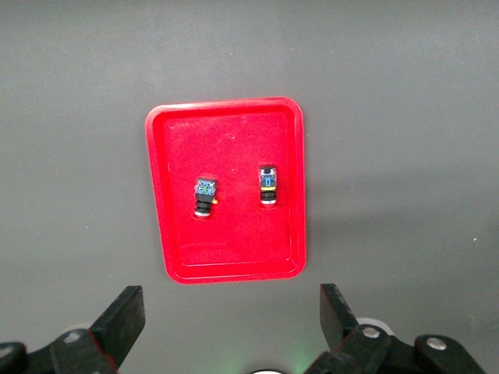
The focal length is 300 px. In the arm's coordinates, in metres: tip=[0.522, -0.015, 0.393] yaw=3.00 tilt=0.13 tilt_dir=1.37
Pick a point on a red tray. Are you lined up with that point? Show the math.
Red tray: pixel (234, 132)
Spot straight below the gripper: (247, 177)
Error right in the image: about -0.022 m
Error up in the image: about 0.081 m
Image right, in the arm's axes = (cos(yaw), sin(yaw)) = (cos(3.00), sin(3.00)) = (-0.990, 0.141)
Image up, in the arm's axes = (-sin(yaw), cos(yaw)) = (-0.141, -0.990)
Move = error right * image right + error up * image up = -0.022 * (-0.990, 0.141) + 0.081 * (-0.141, -0.990) = (0.010, -0.083) m
New position = tip + move = (0.522, -0.015) + (0.010, -0.083) = (0.532, -0.098) m
Length of the move = sqrt(0.010^2 + (-0.083)^2) = 0.084 m
Lined up (within 0.02 m)? 0.084 >= 0.02, so no
